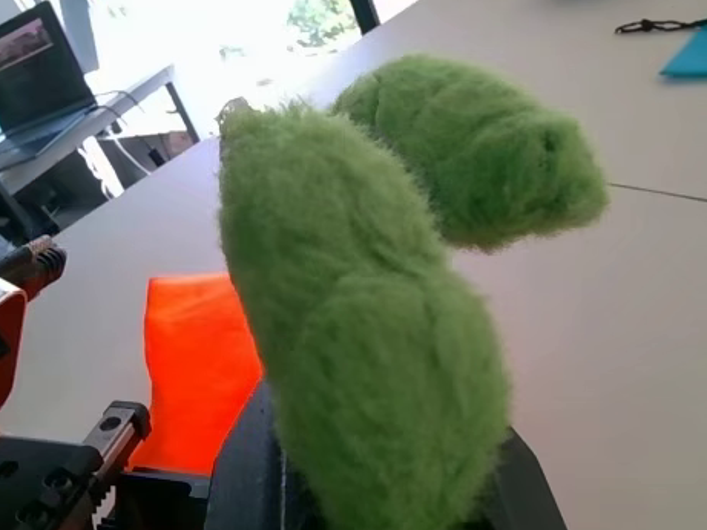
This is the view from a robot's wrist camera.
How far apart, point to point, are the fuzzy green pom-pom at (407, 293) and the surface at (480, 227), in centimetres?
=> Approx. 2.0 centimetres.
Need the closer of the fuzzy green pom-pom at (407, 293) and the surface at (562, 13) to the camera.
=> The fuzzy green pom-pom at (407, 293).
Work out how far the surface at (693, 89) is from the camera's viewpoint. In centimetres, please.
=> Approx. 39.5 centimetres.
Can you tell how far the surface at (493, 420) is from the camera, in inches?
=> Approx. 2.4 inches.
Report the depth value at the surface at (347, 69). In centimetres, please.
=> Approx. 71.9 centimetres.
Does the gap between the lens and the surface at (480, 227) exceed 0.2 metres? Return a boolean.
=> False
